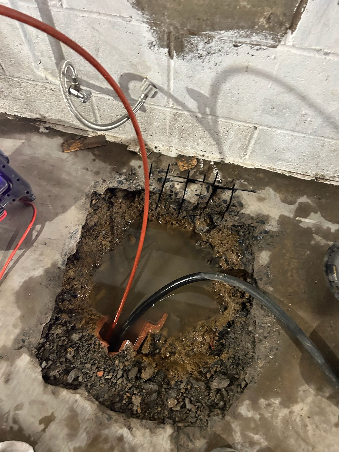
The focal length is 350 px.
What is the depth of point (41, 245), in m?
0.756
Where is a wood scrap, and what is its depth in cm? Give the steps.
Position in the image: (84, 143)
Edge pixels: (62, 147), (106, 139)
Span in the image = √((106 - 62)² + (147 - 139)²) = 45 px
Actual span ≈ 11.5 cm
Depth = focal length · actual span / span in the image = 350 · 11.5 / 45 = 89.4 cm
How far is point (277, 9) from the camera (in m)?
0.587
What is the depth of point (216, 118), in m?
0.775
